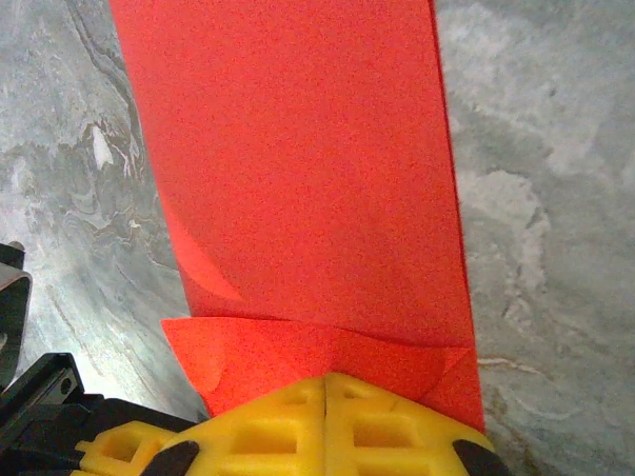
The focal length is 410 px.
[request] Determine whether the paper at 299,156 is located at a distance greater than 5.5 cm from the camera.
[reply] Yep
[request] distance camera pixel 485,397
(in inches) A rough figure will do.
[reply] 3 in
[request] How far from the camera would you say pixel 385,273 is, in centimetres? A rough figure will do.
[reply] 8 cm
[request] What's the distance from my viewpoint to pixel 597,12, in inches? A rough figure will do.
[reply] 2 in
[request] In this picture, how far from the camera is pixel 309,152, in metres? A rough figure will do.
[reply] 0.08 m
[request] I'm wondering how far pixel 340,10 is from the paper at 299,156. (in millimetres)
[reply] 28 mm
